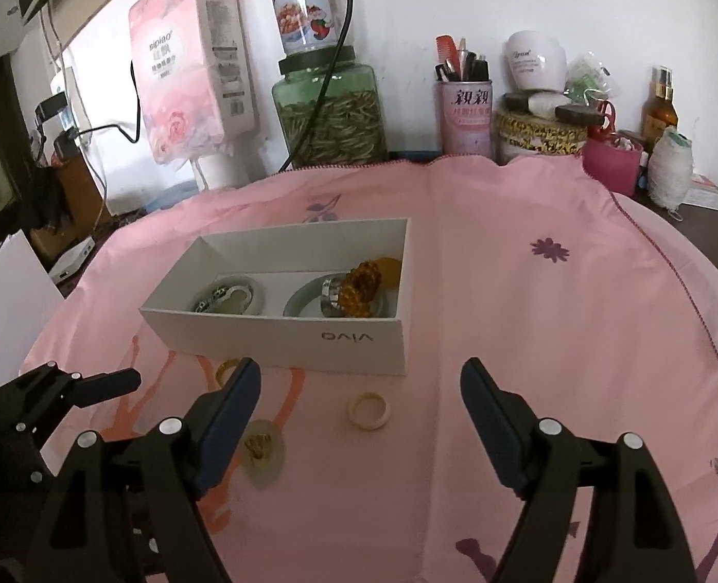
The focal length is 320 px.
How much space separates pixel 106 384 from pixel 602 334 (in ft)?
1.06

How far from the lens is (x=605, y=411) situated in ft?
0.40

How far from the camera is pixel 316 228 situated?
22.8cm

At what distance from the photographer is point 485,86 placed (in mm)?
261

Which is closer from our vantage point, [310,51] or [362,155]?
[310,51]

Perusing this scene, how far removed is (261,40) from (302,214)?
0.26 metres

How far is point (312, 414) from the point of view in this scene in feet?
0.54

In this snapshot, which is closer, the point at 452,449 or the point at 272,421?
the point at 452,449

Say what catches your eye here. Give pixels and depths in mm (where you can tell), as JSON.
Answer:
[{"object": "pink pen holder", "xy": [465, 118], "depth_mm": 286}, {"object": "white open box", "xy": [280, 329], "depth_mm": 164}, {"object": "pale green bangle", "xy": [306, 298]}, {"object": "green jar", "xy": [332, 110], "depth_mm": 283}, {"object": "cream ring", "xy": [369, 409]}, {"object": "tissue pack", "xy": [193, 69], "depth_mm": 253}]

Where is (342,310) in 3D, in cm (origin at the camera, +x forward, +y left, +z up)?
(20.2, 1.1, -1.2)

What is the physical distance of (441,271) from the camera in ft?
0.76

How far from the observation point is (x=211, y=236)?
253mm

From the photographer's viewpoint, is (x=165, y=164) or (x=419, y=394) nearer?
(x=419, y=394)

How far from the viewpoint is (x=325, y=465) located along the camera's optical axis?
142mm

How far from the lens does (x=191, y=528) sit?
4.0 centimetres

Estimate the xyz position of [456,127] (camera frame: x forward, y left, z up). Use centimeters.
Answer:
(29.9, -10.6, 17.8)

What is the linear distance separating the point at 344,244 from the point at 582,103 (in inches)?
12.50

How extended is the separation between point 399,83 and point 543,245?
0.857ft
